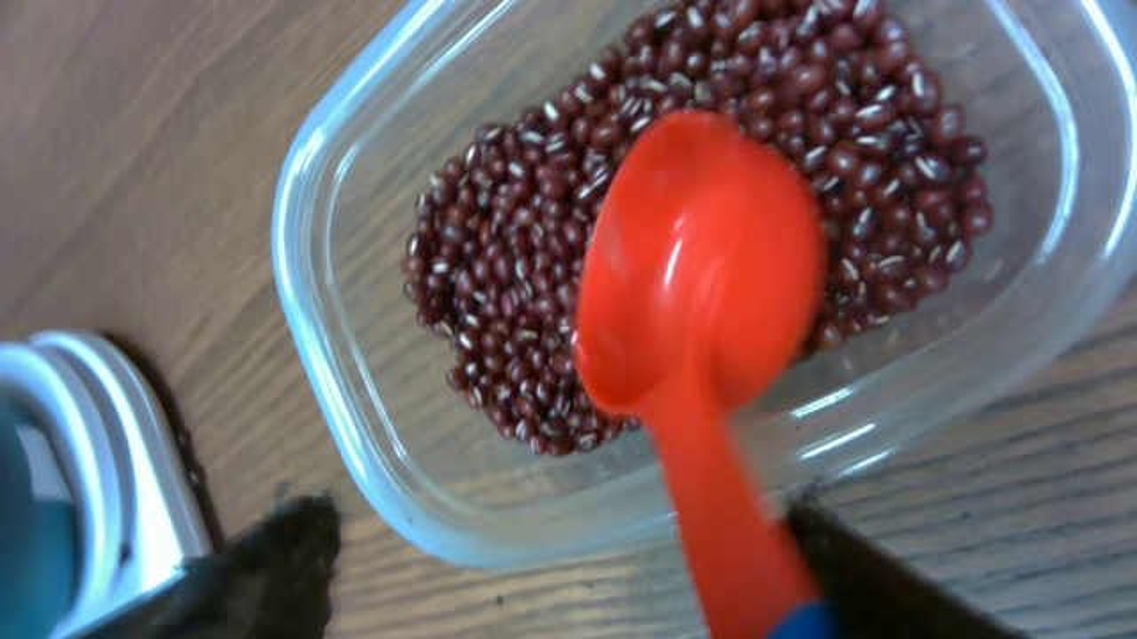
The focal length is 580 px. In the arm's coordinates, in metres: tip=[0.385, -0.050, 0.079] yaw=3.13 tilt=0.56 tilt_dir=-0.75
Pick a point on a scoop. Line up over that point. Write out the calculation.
Scoop: pixel (704, 260)
Where the gripper would land: (687, 415)
Gap right in the picture ≈ 0.016 m
Gap up in the picture ≈ 0.045 m
Picture right, in the arm's axes = (cos(yaw), sin(yaw)) = (cos(3.13), sin(3.13)) = (-1.000, 0.012)
Picture up, in the arm's axes = (-sin(yaw), cos(yaw)) = (-0.012, -1.000)
Move = gap right · picture right + gap up · picture up = 0.016 · (-1.000, 0.012) + 0.045 · (-0.012, -1.000) = (-0.017, -0.045) m
New position = tip + move = (0.385, -0.050) + (-0.017, -0.045) = (0.368, -0.095) m
Distance to move = √((-0.017)² + (-0.045)²) = 0.048 m
Lined up already (within 0.02 m)? 0.048 ≥ 0.02, so no
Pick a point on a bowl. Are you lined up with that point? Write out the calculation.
Bowl: pixel (503, 508)
Where the gripper would land: (687, 415)
Gap right in the picture ≈ -0.066 m
Gap up in the picture ≈ -0.041 m
Picture right, in the arm's axes = (cos(yaw), sin(yaw)) = (cos(3.13), sin(3.13)) = (-1.000, 0.012)
Picture up, in the arm's axes = (-sin(yaw), cos(yaw)) = (-0.012, -1.000)
Move = gap right · picture right + gap up · picture up = -0.066 · (-1.000, 0.012) + (-0.041) · (-0.012, -1.000) = (0.066, 0.040) m
New position = tip + move = (0.385, -0.050) + (0.066, 0.040) = (0.451, -0.010) m
Distance to move = √(0.066² + 0.040²) = 0.077 m
Lined up (within 0.02 m)? 0.077 ≥ 0.02, so no
